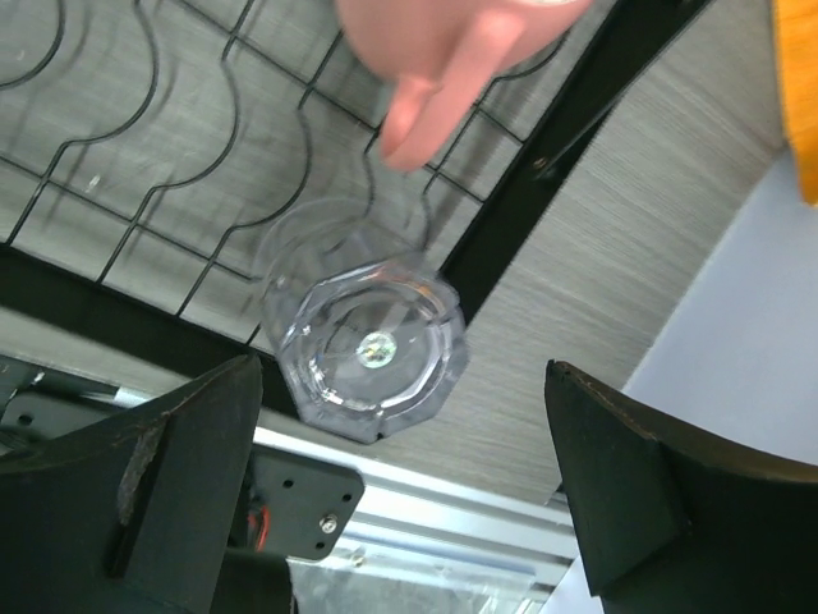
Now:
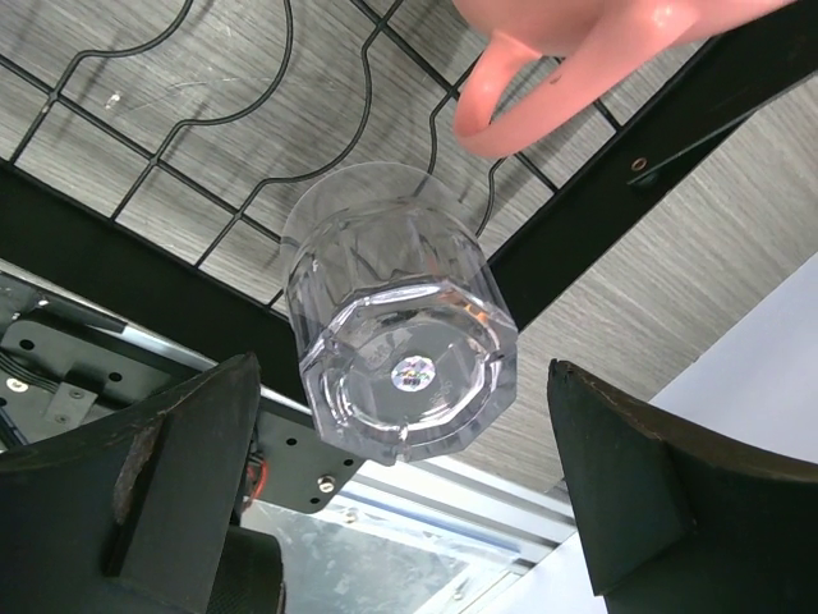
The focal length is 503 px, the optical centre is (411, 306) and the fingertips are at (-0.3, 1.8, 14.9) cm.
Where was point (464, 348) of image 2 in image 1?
[415, 320]
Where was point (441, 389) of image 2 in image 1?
[403, 362]
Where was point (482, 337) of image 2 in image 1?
[428, 307]
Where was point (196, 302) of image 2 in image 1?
[181, 345]
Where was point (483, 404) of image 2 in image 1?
[443, 372]
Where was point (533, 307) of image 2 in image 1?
[476, 300]
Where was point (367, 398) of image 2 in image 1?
[340, 381]
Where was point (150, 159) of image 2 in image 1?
[128, 224]
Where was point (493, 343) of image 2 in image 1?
[439, 311]
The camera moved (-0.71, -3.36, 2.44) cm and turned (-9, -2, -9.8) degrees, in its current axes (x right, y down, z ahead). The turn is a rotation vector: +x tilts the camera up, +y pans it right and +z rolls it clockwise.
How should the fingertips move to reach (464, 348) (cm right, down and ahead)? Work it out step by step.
In image 1: (415, 320)
Lens distortion: small
Without the rotation = (415, 320) rotated by (9, 2, 9.8) degrees = (437, 243)
Parallax in y = 243 - 348 = -105 px
Pixels from centre = 243 - 306 = -63 px
Depth = (focal length * move down - pixels from centre * move ahead) / parallax = (503 * (-3.36) - (-63) * 2.44) / (-105) = (-1690.08 - (-153.72)) / (-105) = -1536.36 / (-105) = 14.6 cm
Right of the camera = (x - centre x) * depth / focal length = (464 - 411) * 14.6 / 503 = 1.5 cm
Down from the camera = (y - centre y) * depth / focal length = (348 - 306) * 14.6 / 503 = 1.2 cm
From the fingertips = (right, down, depth) - fingertips = (1.5, 1.2, 14.6) - (-0.3, 1.8, 14.9) = (1.8, -0.6, -0.3) cm
Would closing now pinch that exact spot? yes
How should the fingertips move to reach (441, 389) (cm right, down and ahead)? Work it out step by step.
In image 1: (403, 362)
Lens distortion: small
Without the rotation = (403, 362) rotated by (9, 2, 9.8) degrees = (418, 282)
Parallax in y = 282 - 389 = -107 px
Pixels from centre = 282 - 306 = -24 px
Depth = (focal length * move down - pixels from centre * move ahead) / parallax = (503 * (-3.36) - (-24) * 2.44) / (-107) = (-1690.08 - (-58.56)) / (-107) = -1631.52 / (-107) = 15.2 cm
Right of the camera = (x - centre x) * depth / focal length = (441 - 411) * 15.2 / 503 = 0.9 cm
Down from the camera = (y - centre y) * depth / focal length = (389 - 306) * 15.2 / 503 = 2.5 cm
From the fingertips = (right, down, depth) - fingertips = (0.9, 2.5, 15.2) - (-0.3, 1.8, 14.9) = (1.2, 0.7, 0.3) cm
Would closing now pinch that exact spot? yes
